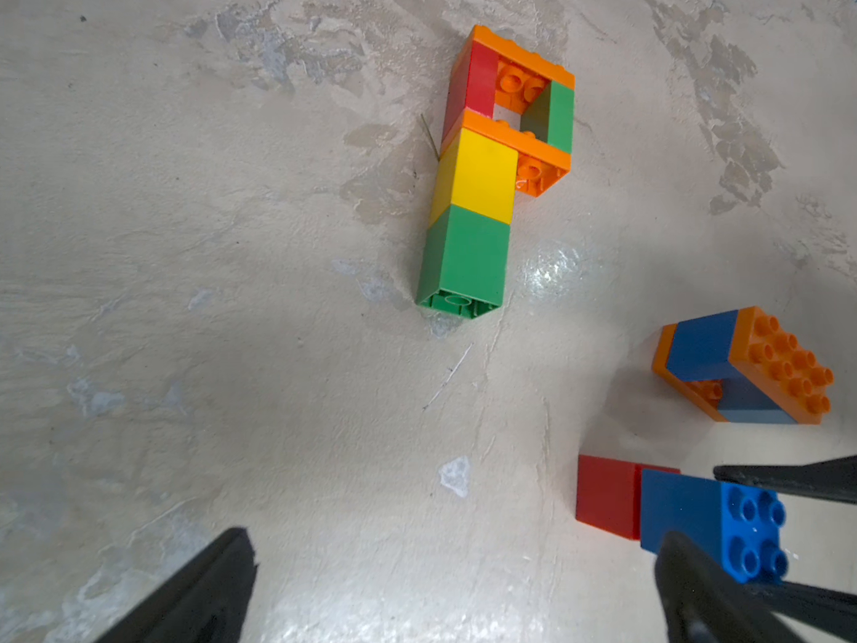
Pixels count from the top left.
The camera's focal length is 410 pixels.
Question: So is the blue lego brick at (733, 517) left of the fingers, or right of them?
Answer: Right

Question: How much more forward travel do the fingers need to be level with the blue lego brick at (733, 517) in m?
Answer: Around 0.047 meters

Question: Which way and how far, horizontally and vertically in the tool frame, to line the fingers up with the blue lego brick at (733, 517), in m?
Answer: 0.106 meters to the right, then 0.048 meters down

